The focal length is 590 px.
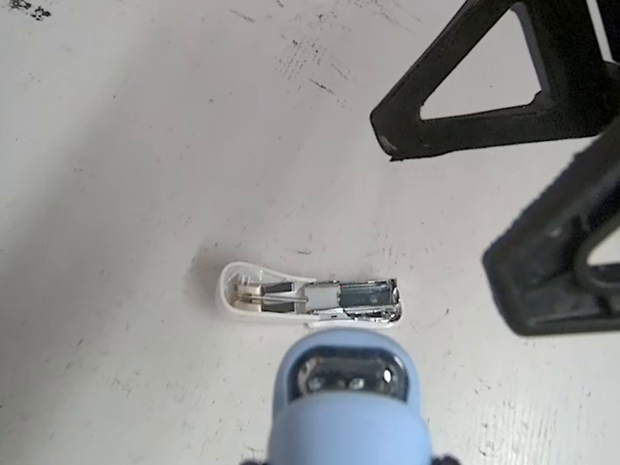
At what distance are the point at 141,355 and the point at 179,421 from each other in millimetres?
38

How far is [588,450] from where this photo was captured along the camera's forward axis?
1.129 feet

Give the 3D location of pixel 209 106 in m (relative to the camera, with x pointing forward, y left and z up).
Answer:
(0.408, 0.068, 0.084)

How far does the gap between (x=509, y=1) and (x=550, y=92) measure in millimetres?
32

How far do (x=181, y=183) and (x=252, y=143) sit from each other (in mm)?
54

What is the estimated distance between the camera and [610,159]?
3.39 inches

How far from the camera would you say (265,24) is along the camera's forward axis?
1.472 feet

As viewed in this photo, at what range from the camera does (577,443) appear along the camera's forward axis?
34.4 cm

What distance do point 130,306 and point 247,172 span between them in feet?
0.347

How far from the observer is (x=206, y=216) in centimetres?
37.2

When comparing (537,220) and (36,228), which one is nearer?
(537,220)

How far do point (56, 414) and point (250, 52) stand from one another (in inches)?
9.95

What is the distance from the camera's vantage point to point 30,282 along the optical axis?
1.115ft

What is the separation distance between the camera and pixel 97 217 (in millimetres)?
361

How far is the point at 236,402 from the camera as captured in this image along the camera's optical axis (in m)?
0.328

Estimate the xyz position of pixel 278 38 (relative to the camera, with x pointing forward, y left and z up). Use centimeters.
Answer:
(44.5, 2.3, 14.1)

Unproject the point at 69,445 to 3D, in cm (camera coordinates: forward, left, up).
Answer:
(31.0, 11.5, -9.3)

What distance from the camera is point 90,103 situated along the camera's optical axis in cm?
39.5

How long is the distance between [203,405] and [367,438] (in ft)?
0.827
